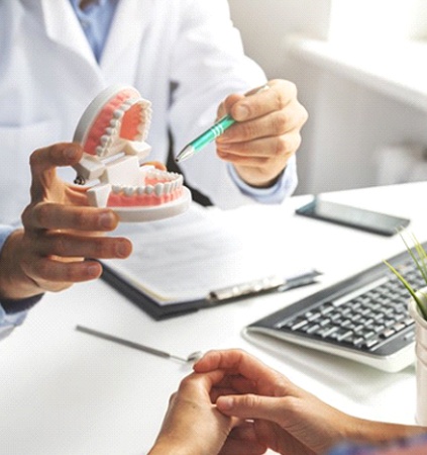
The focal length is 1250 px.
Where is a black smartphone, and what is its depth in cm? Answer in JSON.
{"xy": [353, 216], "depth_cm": 159.4}
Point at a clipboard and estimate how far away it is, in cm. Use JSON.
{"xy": [204, 260], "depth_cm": 143.9}
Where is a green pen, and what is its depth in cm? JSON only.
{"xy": [208, 135], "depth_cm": 127.8}
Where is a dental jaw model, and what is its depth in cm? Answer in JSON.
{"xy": [125, 160], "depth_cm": 115.1}
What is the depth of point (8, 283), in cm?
125.2
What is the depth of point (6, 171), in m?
1.63
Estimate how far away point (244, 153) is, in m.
1.42
